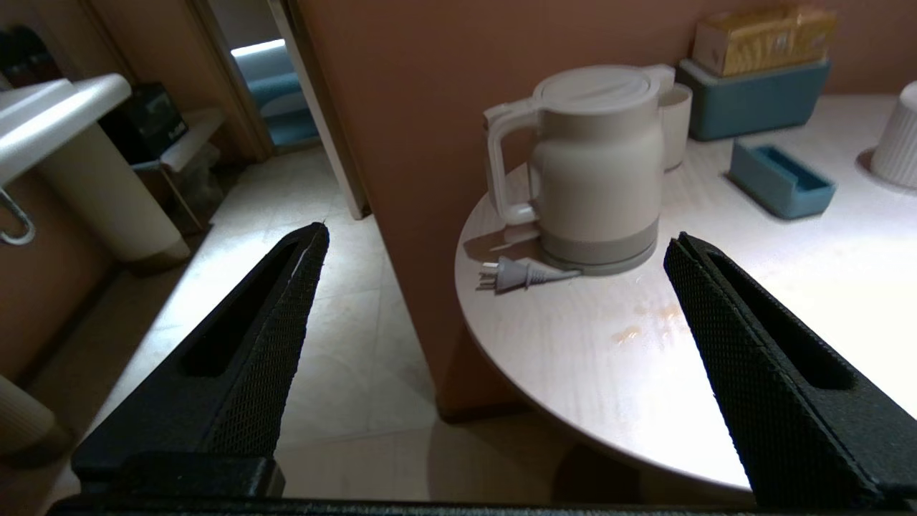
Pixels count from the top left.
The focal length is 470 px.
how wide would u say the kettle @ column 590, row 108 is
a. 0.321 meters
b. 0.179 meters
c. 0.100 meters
b. 0.179 meters
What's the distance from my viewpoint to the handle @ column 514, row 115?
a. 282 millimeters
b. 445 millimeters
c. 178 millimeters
b. 445 millimeters
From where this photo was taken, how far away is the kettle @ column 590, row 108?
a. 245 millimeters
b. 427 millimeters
b. 427 millimeters
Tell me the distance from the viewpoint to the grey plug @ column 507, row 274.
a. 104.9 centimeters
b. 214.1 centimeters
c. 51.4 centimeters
c. 51.4 centimeters
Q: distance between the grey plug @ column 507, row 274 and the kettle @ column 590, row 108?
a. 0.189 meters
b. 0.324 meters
a. 0.189 meters
